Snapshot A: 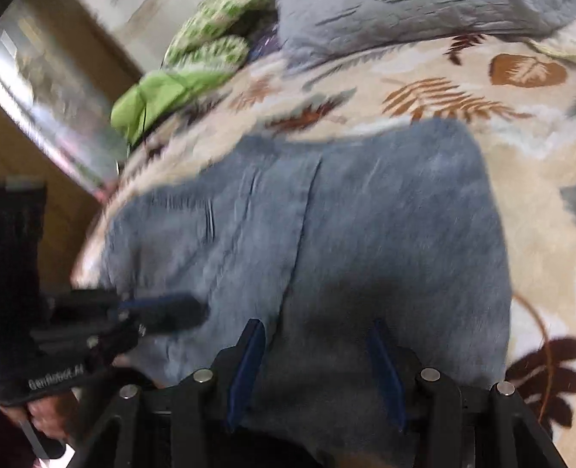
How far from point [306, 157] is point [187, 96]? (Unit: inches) 21.5 inches.
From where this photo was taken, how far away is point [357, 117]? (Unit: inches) 10.1 inches.
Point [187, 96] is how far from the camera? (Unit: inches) 22.4 inches.
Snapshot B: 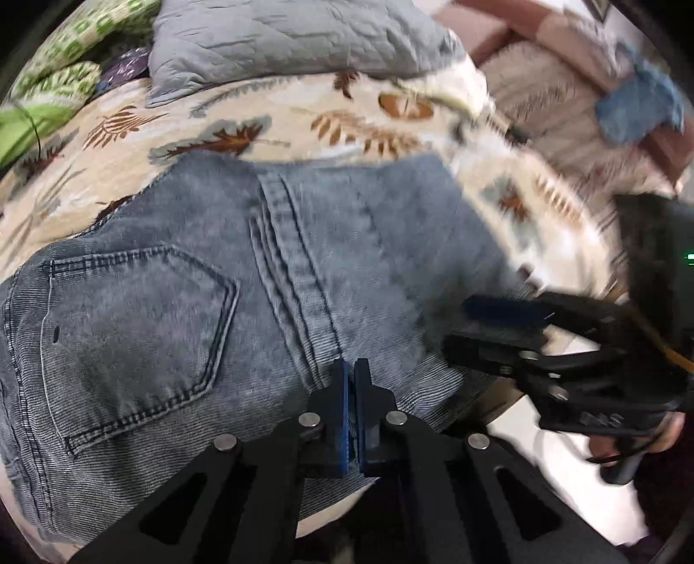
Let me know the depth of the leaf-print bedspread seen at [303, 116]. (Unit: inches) 11.0 inches.
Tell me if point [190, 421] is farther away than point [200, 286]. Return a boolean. False
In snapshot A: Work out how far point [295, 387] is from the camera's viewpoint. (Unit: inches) 4.6 inches.
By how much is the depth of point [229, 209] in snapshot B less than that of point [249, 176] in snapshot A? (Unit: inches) 2.8 inches.
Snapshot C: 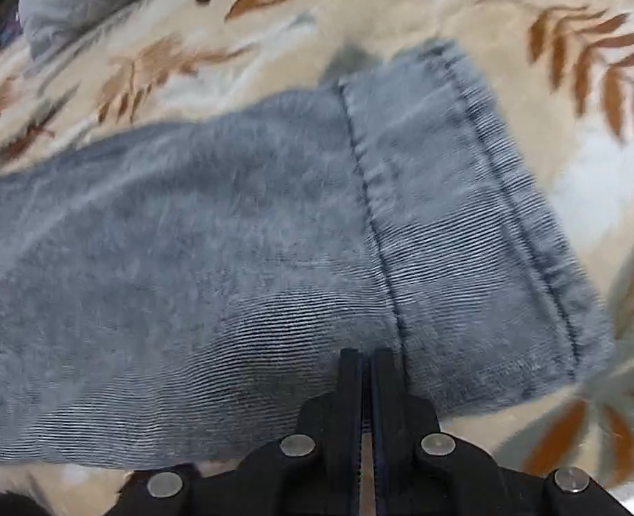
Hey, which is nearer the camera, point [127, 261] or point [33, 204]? Point [127, 261].
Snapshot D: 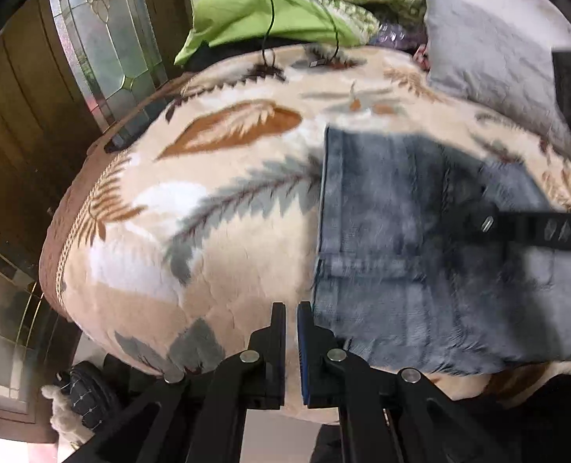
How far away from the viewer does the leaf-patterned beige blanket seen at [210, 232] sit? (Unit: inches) 6.9 inches.
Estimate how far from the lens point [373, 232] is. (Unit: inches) 5.6 inches.
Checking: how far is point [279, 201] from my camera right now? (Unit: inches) 7.4 inches.
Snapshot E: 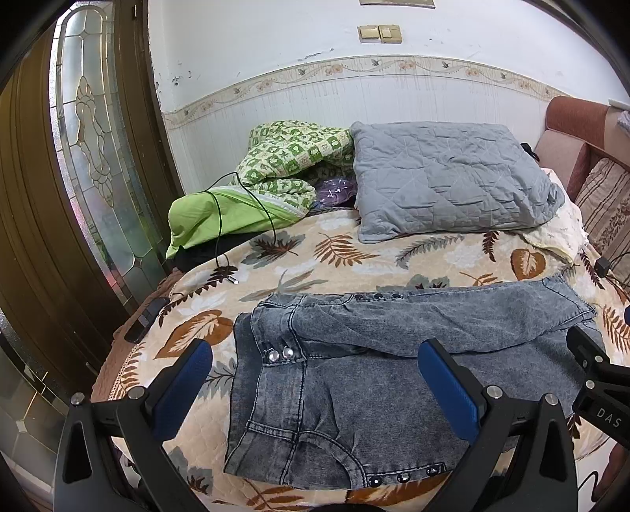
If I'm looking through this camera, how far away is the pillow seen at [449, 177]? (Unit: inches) 20.5 inches.
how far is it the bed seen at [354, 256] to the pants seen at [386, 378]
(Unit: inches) 12.9 inches.
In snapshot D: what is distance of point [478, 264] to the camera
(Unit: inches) 4.8 inches.
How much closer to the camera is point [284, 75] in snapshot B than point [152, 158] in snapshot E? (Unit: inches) 19.3 inches.
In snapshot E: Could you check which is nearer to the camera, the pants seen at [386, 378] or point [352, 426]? Point [352, 426].
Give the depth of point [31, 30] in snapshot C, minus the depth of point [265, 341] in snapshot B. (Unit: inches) 12.9 inches.
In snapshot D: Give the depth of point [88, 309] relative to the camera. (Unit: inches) 6.3 inches.
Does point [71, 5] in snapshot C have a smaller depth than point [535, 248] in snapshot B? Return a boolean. False
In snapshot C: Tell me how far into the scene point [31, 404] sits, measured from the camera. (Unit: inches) 6.7 inches.
